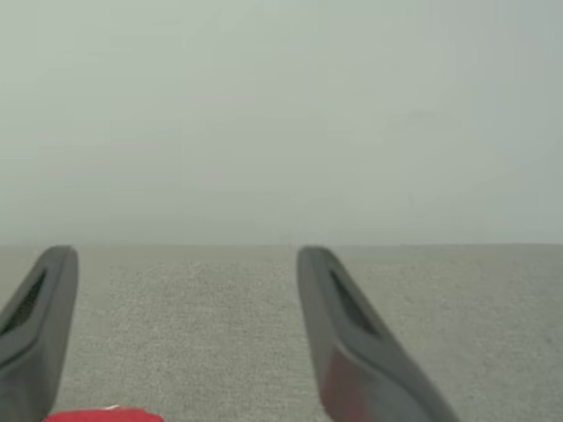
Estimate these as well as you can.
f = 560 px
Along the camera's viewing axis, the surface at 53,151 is 0.64m out.
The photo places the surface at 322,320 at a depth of 0.09m.
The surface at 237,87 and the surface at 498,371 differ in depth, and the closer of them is the surface at 498,371.
